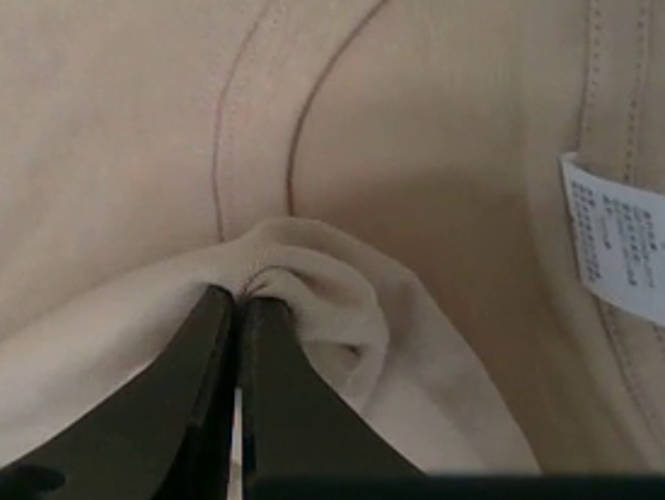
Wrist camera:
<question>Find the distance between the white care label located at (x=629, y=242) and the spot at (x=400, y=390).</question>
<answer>54 millimetres</answer>
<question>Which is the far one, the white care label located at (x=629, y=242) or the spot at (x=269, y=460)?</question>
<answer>The white care label located at (x=629, y=242)</answer>
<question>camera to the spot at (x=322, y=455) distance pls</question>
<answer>83 millimetres</answer>
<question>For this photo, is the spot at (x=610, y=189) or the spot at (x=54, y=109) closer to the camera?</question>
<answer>The spot at (x=610, y=189)</answer>
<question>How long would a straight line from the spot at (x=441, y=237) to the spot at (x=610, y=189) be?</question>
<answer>38 millimetres</answer>
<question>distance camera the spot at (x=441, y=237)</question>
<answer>203 millimetres</answer>
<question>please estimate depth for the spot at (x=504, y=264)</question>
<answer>203 millimetres</answer>
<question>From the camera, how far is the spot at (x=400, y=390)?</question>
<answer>196 millimetres</answer>
